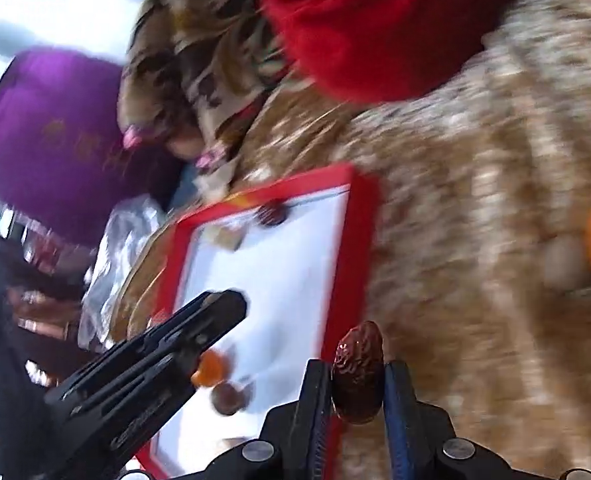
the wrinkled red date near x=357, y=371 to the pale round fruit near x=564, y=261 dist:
0.094m
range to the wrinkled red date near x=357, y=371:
0.106m
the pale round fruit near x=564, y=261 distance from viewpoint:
0.132m
